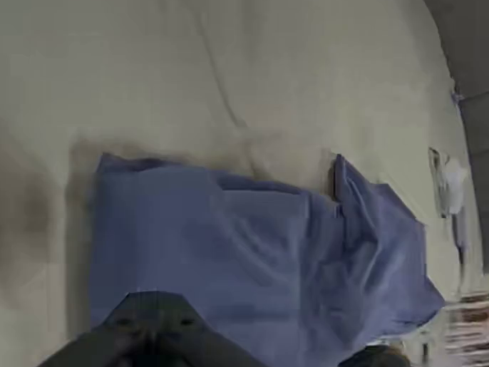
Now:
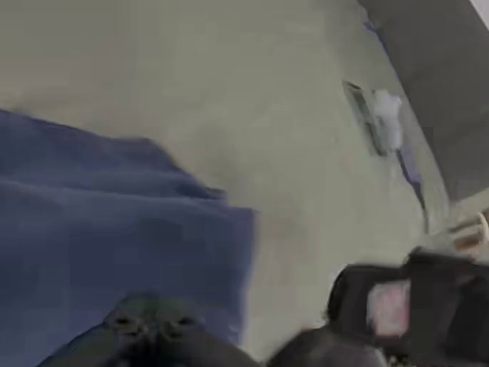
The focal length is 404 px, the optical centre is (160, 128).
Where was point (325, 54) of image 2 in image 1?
[419, 119]
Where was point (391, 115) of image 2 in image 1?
[456, 183]
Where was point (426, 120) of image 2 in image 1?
[481, 195]
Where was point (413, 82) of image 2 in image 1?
[478, 157]
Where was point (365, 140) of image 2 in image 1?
[434, 202]
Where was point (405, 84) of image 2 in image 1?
[471, 157]
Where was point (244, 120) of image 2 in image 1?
[369, 168]
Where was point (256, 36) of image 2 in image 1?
[381, 96]
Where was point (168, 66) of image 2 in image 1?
[335, 114]
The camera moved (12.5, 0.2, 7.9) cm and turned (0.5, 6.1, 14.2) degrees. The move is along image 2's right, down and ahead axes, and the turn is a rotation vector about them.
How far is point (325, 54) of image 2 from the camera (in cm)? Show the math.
Same point in image 1: (419, 119)
Lens distortion: too large to triangulate
Depth ≈ 65.6 cm
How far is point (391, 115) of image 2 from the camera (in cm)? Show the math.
Same point in image 1: (456, 183)
Lens distortion: too large to triangulate
Depth ≈ 73.7 cm
